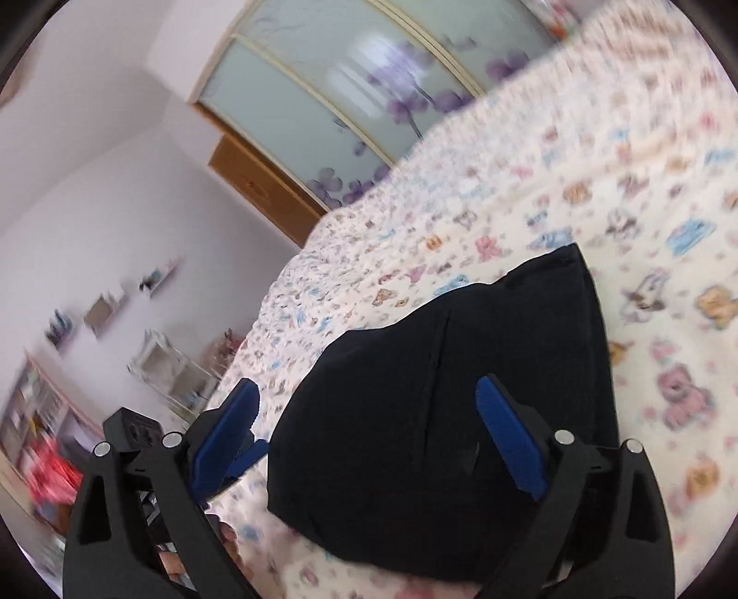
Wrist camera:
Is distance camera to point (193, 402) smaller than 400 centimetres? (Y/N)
Y

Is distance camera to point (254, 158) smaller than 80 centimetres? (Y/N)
N

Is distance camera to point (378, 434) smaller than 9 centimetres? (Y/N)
N

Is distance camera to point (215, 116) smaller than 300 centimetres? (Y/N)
Y

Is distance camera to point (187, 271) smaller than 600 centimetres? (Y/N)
Y

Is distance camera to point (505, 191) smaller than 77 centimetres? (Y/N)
Y

